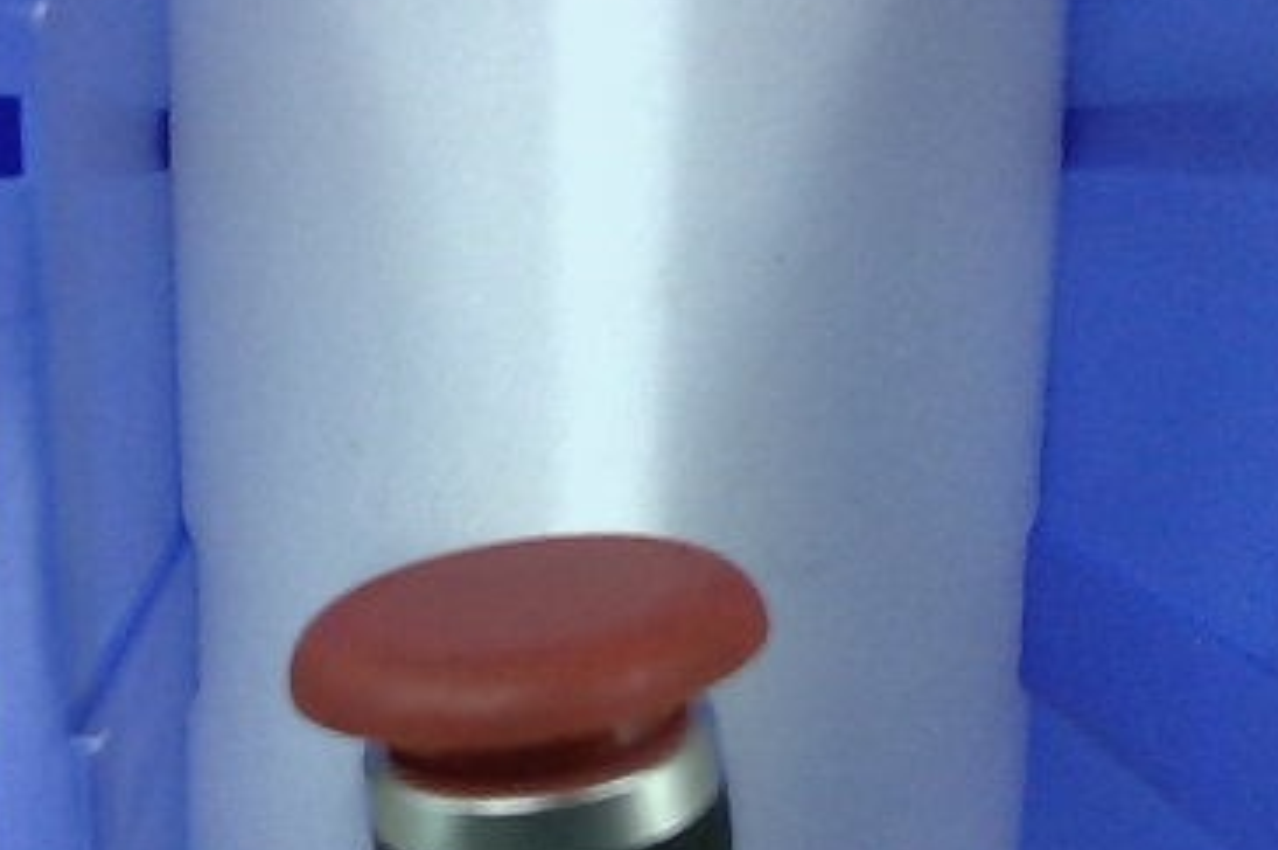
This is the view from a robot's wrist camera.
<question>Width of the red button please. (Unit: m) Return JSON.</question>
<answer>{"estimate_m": 0.042}</answer>
